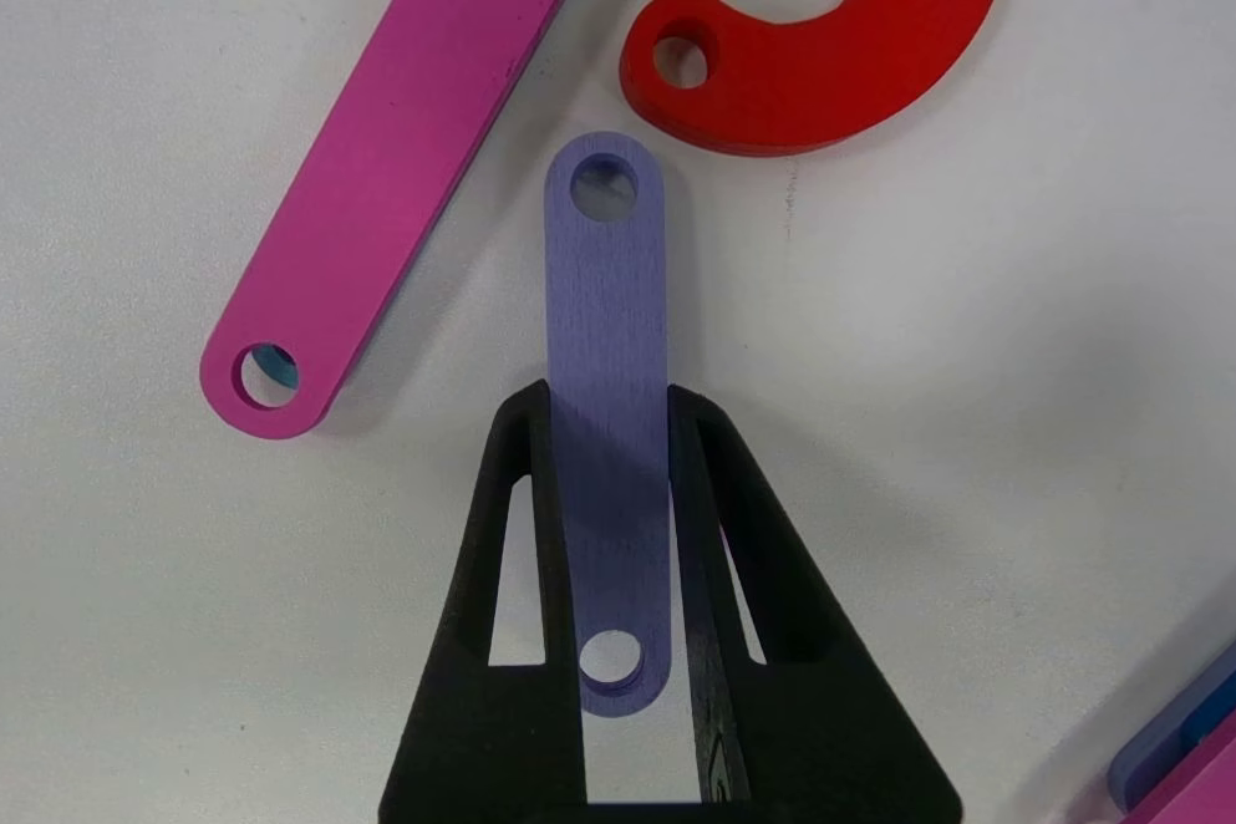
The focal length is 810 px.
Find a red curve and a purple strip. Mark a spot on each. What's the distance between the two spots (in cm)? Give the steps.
Red curve: at (818, 75), depth ≈ 12.0 cm
Purple strip: at (606, 374), depth ≈ 11.4 cm
Offset across the image ≈ 5.6 cm
Depth offset = 12.0 - 11.4 = 0.6 cm
Total distance = √(offset across the image² + depth offset²) = √(5.6² + 0.6²) = 5.6 cm
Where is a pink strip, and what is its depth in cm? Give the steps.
Location: (371, 212)
Opposite edges: (303, 160), (430, 233)
Span in the image = √((430 - 303)² + (233 - 160)²) = 146 px
Actual span ≈ 2.0 cm
Distance from the camera = focal length × actual span / span in the image = 810 × 2.0 / 146 = 11.1 cm
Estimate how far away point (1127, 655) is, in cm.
14.2
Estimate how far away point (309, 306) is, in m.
0.117
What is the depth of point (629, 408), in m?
0.115
